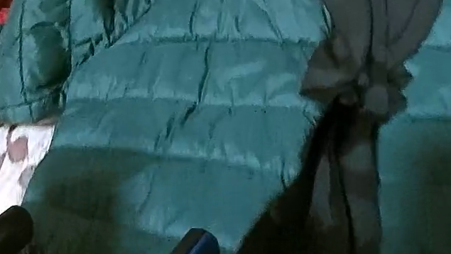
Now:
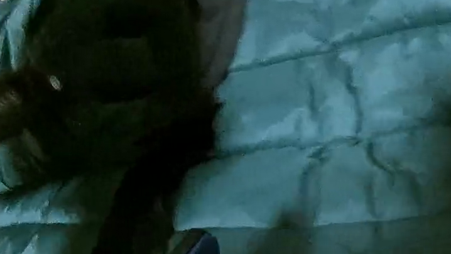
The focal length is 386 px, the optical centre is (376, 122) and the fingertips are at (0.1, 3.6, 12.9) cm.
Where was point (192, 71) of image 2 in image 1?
[381, 37]
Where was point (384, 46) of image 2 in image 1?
out of view
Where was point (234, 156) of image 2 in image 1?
[430, 124]
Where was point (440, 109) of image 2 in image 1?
out of view
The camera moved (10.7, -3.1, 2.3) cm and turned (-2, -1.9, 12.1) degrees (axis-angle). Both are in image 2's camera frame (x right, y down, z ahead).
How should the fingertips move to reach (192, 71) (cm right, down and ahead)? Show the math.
In image 1: (381, 37)
Lens distortion: too large to triangulate
Depth by eye: about 20.6 cm
Right of the camera: about -10.8 cm
Down from the camera: about -3.0 cm
Offset = (right, down, depth) - fingertips = (-10.8, -3.0, 20.6) - (0.1, 3.6, 12.9) = (-10.9, -6.6, 7.7) cm
Would the fingertips close on that exact spot? no
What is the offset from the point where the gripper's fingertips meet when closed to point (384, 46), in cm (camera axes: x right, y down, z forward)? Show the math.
In image 1: out of view, so can't triangulate
Depth by eye: about 18.3 cm
Right of the camera = (x - centre x) * depth / focal length = (384 - 376) * 18.3 / 386 = 0.4 cm
Down from the camera = (y - centre y) * depth / focal length = (46 - 122) * 18.3 / 386 = -3.6 cm
Offset = (right, down, depth) - fingertips = (0.4, -3.6, 18.3) - (0.1, 3.6, 12.9) = (0.3, -7.2, 5.4) cm
Would the fingertips close on that exact spot? no
